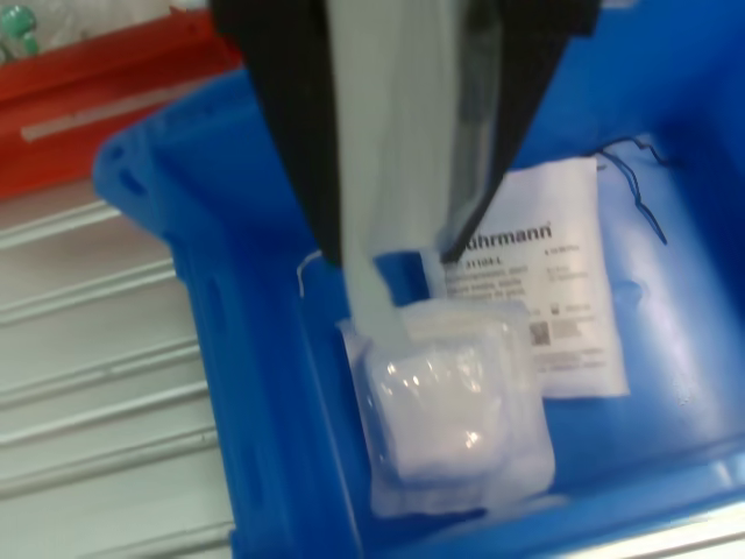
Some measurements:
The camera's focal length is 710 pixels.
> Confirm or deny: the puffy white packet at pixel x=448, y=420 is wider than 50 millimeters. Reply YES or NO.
YES
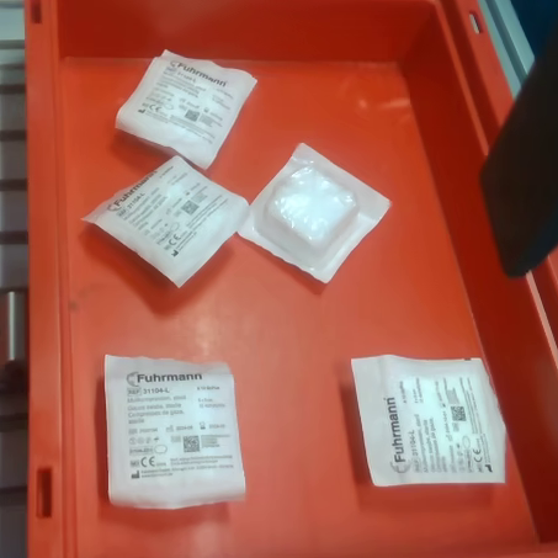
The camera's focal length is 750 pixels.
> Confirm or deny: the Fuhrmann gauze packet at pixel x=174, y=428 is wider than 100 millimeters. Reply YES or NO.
NO
